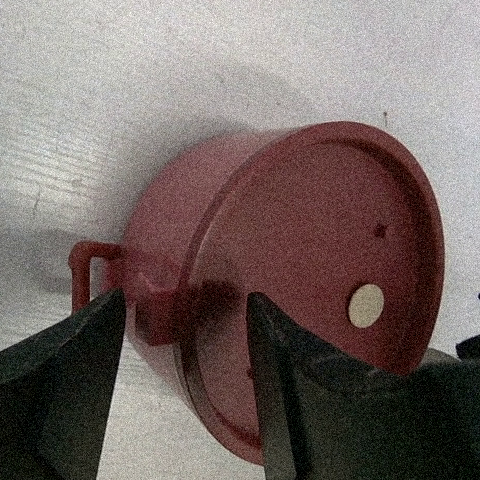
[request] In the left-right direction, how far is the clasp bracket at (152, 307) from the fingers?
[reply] Left: 1.0 cm
